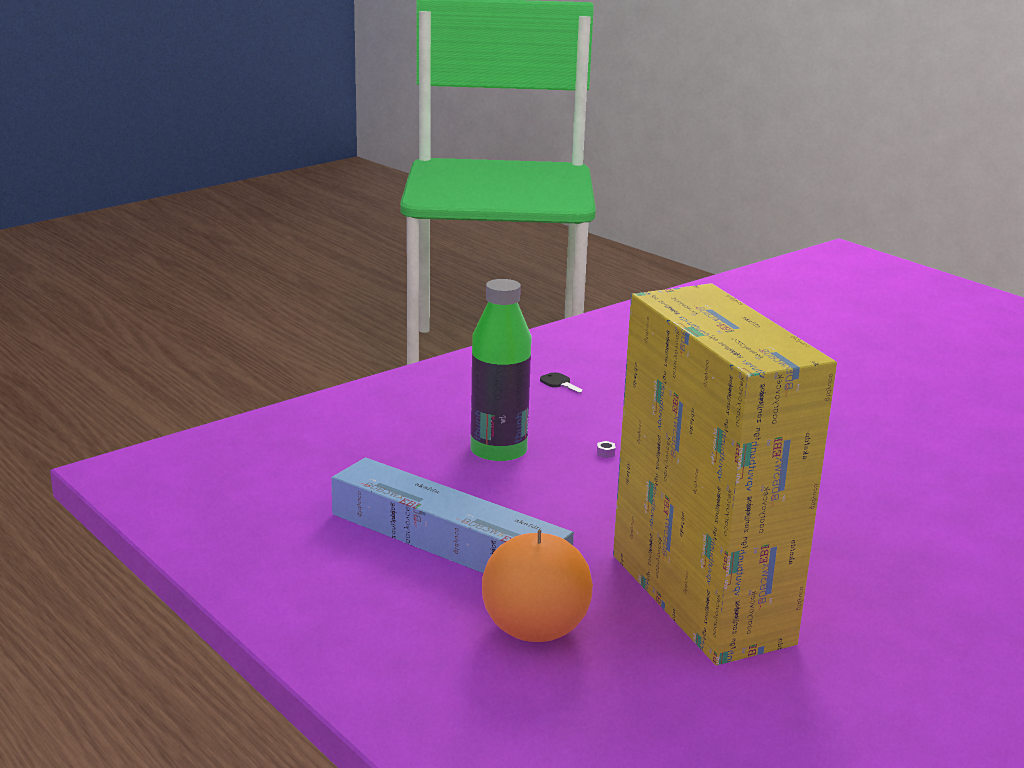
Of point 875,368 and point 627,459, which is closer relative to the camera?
point 627,459

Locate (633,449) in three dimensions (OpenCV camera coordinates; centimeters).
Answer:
(9.2, 4.9, 102.1)

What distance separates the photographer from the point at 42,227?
4.244 meters

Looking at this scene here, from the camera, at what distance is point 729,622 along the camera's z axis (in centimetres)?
93.9

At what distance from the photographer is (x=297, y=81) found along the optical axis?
482.1 cm

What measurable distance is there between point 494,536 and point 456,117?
3.775 meters

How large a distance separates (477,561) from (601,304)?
275.8cm

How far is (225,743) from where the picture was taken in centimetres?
204.3

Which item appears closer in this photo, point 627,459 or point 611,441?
point 627,459

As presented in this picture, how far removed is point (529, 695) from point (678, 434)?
20.8cm

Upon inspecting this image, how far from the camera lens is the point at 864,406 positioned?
1353mm

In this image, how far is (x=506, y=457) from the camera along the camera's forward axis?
1224mm

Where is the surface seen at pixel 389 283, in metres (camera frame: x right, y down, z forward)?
(-0.351, -0.288, 3.875)

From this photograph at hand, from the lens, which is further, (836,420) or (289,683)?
(836,420)

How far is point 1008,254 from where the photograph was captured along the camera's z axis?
10.962 ft

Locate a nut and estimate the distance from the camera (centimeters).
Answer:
[606,449], 123.2 centimeters

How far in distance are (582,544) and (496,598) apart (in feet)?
0.551

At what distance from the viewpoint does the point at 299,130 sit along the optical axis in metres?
4.895
